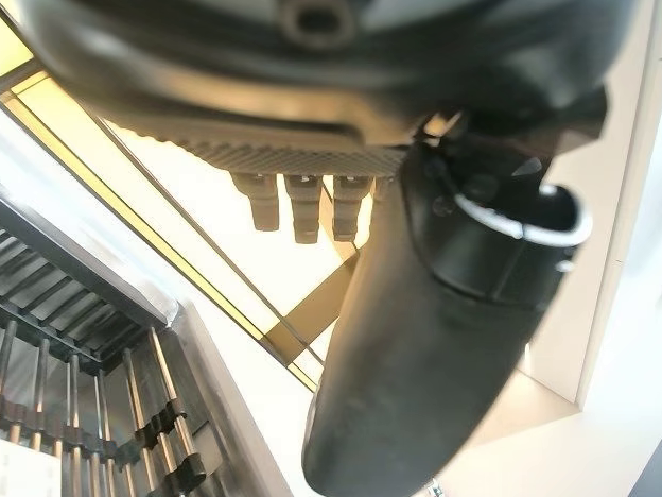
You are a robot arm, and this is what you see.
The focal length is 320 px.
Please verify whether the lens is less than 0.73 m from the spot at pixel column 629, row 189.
yes
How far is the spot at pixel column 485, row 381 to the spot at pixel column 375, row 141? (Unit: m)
0.052 m
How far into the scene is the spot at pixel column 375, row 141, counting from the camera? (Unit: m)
0.066 m
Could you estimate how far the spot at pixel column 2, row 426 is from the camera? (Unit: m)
0.192 m
